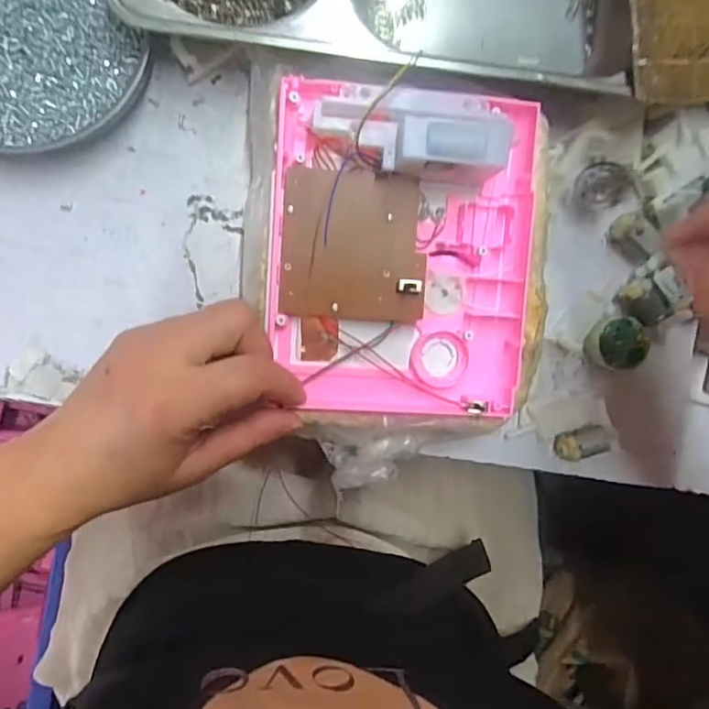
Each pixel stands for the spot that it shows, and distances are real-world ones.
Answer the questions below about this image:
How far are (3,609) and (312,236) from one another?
26.90 inches

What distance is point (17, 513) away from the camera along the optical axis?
25.8 centimetres

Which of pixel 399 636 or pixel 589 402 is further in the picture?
pixel 399 636

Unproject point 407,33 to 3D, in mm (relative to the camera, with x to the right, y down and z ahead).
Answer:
(29, -178, 315)

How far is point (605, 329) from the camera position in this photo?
33.8 centimetres

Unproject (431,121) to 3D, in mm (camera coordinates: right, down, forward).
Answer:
(35, -106, 257)

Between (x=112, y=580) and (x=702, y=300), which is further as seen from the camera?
(x=112, y=580)

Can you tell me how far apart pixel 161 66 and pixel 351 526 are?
1.064 feet

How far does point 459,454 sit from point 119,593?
261mm

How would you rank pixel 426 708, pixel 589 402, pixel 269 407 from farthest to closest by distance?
pixel 589 402 > pixel 269 407 > pixel 426 708

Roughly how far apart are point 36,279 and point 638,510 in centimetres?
79.0

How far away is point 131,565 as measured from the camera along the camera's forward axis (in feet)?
1.336

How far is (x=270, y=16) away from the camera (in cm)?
27.7

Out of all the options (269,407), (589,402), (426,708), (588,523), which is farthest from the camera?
(588,523)

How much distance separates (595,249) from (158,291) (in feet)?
0.859

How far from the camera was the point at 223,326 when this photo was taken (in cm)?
25.8

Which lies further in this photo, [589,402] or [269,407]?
[589,402]

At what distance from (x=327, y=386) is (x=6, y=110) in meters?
0.216

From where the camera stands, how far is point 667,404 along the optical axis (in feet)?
1.180

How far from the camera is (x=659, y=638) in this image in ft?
2.473

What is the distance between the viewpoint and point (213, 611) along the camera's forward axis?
415mm

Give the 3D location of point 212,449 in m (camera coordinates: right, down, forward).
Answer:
(-0.069, 0.046, 0.276)

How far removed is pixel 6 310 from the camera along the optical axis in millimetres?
313
